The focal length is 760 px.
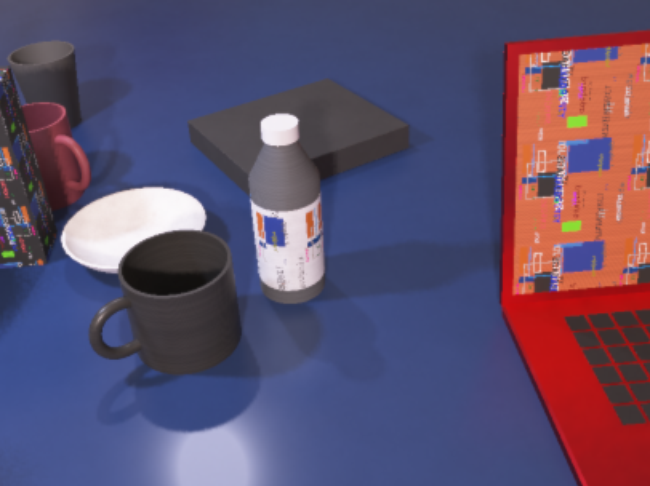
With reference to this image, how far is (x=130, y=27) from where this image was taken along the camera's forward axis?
128.4 centimetres

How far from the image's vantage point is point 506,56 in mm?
558

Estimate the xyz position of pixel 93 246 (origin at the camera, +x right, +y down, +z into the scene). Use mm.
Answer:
(-229, 4, 737)

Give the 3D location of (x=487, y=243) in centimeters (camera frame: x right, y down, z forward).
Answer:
(15.4, 0.0, 72.7)

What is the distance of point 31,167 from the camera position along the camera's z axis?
0.703m

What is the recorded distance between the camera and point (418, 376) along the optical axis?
590 mm

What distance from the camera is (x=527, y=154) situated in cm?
58.7

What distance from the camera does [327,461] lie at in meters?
0.528

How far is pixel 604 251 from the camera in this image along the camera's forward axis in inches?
24.60

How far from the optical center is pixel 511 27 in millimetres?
1189
